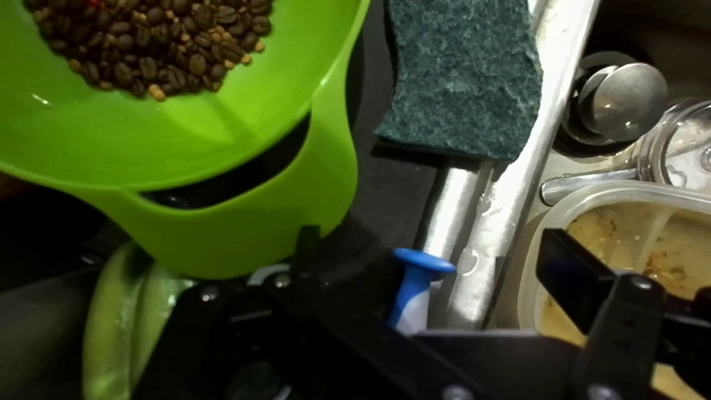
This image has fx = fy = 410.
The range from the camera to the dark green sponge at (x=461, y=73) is 18.6 centimeters.
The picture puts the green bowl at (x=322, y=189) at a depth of 15.3 centimeters.
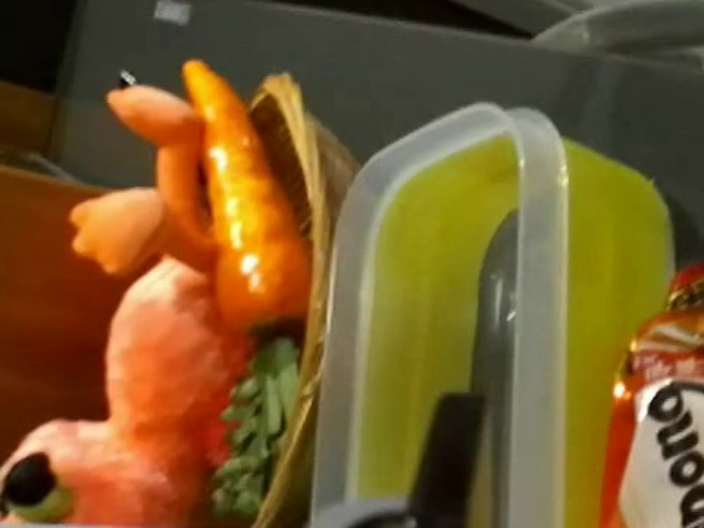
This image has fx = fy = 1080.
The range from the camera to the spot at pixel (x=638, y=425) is 24.4 centimeters.
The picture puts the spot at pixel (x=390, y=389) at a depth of 37.6 centimeters.
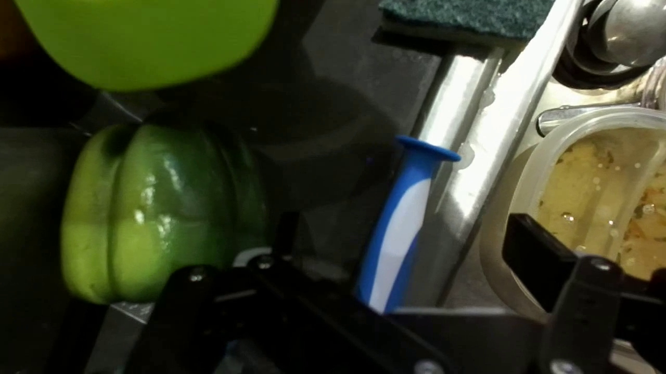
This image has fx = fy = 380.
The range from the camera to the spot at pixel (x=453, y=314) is 9.7 centimeters.
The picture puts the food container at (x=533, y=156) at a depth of 26.1 centimeters.
